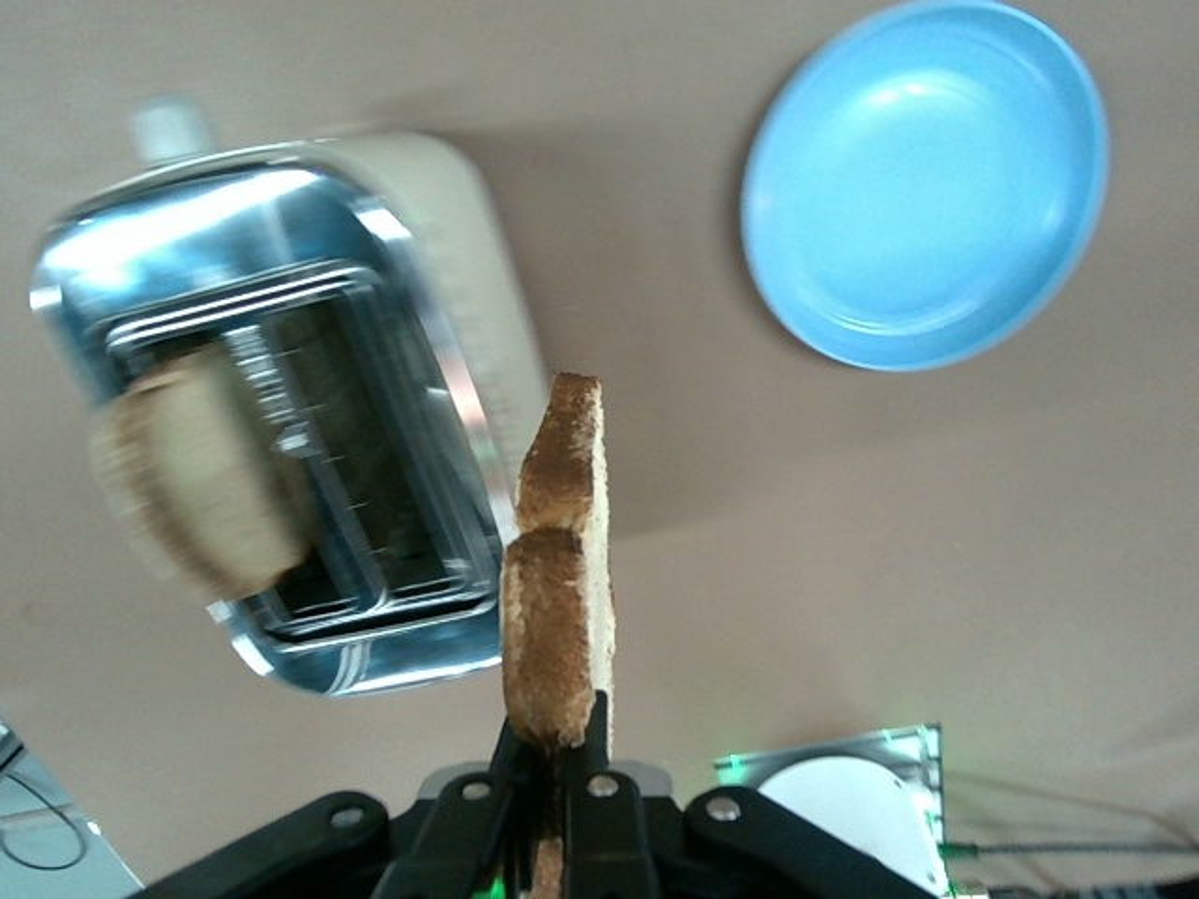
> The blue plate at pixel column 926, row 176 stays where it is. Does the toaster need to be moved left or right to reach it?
right
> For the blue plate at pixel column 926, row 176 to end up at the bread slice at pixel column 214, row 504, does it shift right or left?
left
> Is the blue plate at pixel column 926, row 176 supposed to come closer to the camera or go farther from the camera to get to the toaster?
closer
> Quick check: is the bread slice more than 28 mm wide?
yes
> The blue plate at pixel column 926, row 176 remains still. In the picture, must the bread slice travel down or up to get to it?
up
